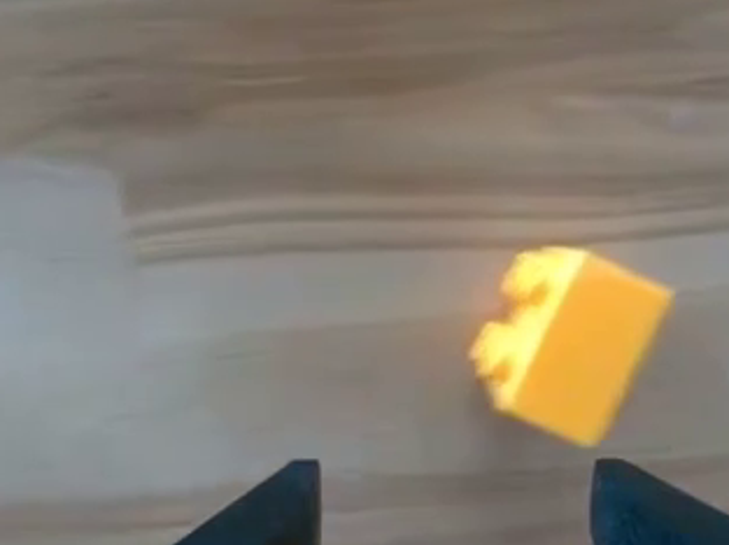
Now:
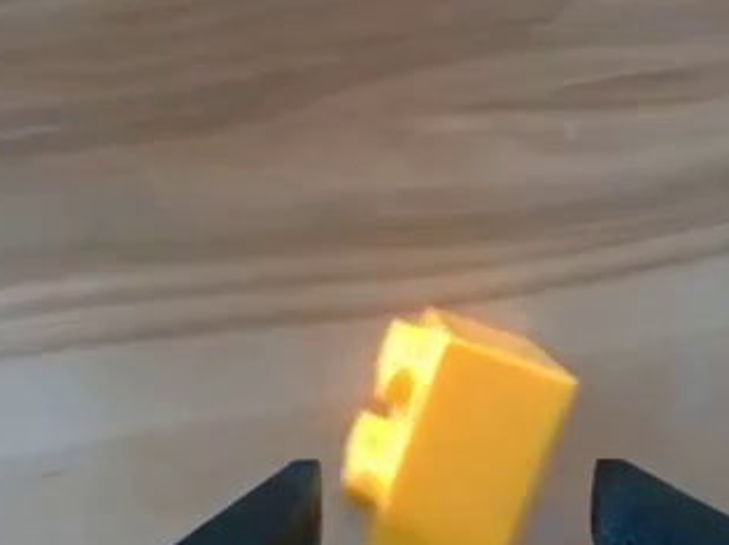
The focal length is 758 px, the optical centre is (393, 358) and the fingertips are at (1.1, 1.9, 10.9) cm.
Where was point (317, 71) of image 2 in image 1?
[489, 52]
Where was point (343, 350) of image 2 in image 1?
[482, 272]
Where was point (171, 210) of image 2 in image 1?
[363, 151]
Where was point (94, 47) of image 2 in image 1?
[321, 21]
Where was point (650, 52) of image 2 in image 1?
out of view
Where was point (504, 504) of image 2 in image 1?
[601, 393]
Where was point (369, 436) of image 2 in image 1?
[496, 338]
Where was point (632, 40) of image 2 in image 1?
out of view
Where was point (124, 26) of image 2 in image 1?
[346, 7]
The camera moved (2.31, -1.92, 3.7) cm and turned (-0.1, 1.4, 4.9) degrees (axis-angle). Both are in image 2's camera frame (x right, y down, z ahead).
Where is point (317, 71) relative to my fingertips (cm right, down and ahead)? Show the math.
Match in image 1: (489, 52)
Lens distortion: small
Corrected for the turn = (489, 52) rotated by (0.1, -1.4, -4.9) degrees = (444, 45)
Shift in x = 444 - 317 = 127 px
Pixels from centre = 444 - 393 = 51 px
Depth = (focal length * move right - pixels from centre * move ahead) / shift = (758 * 2.31 - 51 * 3.7) / 127 = (1750.98 - 188.7) / 127 = 1562.28 / 127 = 12.3 cm
Right of the camera = (x - centre x) * depth / focal length = (317 - 393) * 12.3 / 758 = -1.2 cm
Down from the camera = (y - centre y) * depth / focal length = (71 - 358) * 12.3 / 758 = -4.7 cm
From the fingertips = (right, down, depth) - fingertips = (-1.2, -4.7, 12.3) - (1.1, 1.9, 10.9) = (-2.3, -6.6, 1.4) cm
Would closing now pinch that exact spot? no
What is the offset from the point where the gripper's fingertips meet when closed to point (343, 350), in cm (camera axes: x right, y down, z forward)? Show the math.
Match in image 1: (482, 272)
Lens distortion: small
Corrected for the turn = (482, 272) rotated by (0.1, -1.4, -4.9) degrees = (456, 264)
Shift in x = 456 - 343 = 113 px
Pixels from centre = 456 - 393 = 63 px
Depth = (focal length * move right - pixels from centre * move ahead) / shift = (758 * 2.31 - 63 * 3.7) / 113 = (1750.98 - 233.1) / 113 = 1517.88 / 113 = 13.4 cm
Right of the camera = (x - centre x) * depth / focal length = (343 - 393) * 13.4 / 758 = -0.9 cm
Down from the camera = (y - centre y) * depth / focal length = (350 - 358) * 13.4 / 758 = -0.1 cm
From the fingertips = (right, down, depth) - fingertips = (-0.9, -0.1, 13.4) - (1.1, 1.9, 10.9) = (-2.0, -2.0, 2.5) cm
Would closing now pinch that exact spot? no
